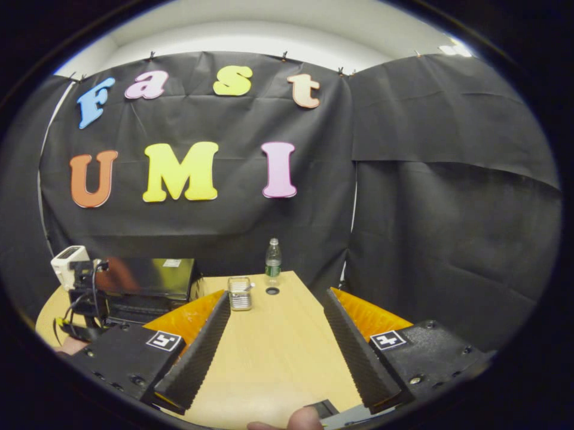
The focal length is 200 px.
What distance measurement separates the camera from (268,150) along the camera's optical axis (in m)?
0.89

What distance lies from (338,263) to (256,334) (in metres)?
0.80

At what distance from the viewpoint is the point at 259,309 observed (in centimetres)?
57.5

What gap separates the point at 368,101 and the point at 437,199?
2.570 ft

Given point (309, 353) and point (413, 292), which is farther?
point (413, 292)

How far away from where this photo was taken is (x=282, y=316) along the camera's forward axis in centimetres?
54.1

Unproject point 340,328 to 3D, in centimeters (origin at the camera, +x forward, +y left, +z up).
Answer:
(9.8, -3.6, -8.2)

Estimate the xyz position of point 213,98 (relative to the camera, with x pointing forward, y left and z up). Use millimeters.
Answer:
(749, 361, 677)

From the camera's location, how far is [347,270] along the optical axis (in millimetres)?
1123

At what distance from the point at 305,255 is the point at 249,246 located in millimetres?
322

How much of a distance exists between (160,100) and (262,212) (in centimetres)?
87.5

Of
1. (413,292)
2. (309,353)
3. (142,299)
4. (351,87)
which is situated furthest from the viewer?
(351,87)

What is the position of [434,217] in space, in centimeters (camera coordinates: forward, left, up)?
(60.7, -60.1, -0.8)

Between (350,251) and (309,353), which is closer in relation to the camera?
(309,353)

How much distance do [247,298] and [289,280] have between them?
0.25m

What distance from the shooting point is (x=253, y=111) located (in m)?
0.84

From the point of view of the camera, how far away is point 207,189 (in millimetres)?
818

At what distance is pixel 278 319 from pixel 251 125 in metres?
0.96

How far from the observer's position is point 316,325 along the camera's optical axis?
498mm

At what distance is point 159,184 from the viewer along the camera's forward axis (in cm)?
72.8

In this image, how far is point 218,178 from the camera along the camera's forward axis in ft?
2.73

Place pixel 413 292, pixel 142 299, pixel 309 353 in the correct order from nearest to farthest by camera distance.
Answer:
pixel 142 299, pixel 309 353, pixel 413 292

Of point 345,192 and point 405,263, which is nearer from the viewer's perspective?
point 405,263
